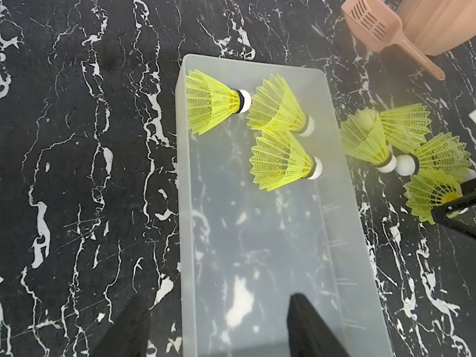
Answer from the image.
Q1. How far does the neon yellow plastic shuttlecock seen at (282, 163) sit to either side of the jaws in cm?
A1. Right by 6.2 cm.

Q2. How far does the translucent frosted plastic box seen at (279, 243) sit to either side of the jaws in cm?
A2. Right by 6.2 cm.

Q3. Would a 10 cm advance of the TCP along its approach vector fall short of the neon yellow plastic shuttlecock seen at (282, 163)? Yes or no?
A3. Yes.

Q4. Would a 10 cm advance of the TCP along its approach vector fall short of the translucent frosted plastic box? Yes or no?
A4. Yes.

